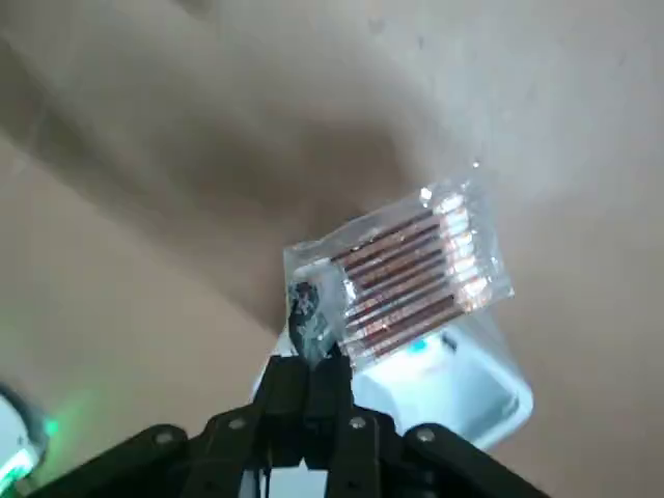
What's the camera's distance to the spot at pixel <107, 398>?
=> Roughly 475 mm from the viewpoint.
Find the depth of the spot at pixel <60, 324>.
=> Approximately 443 mm.
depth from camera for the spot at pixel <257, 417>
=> I'd estimate 100 mm.
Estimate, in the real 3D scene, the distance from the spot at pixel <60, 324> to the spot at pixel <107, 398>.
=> Roughly 106 mm.
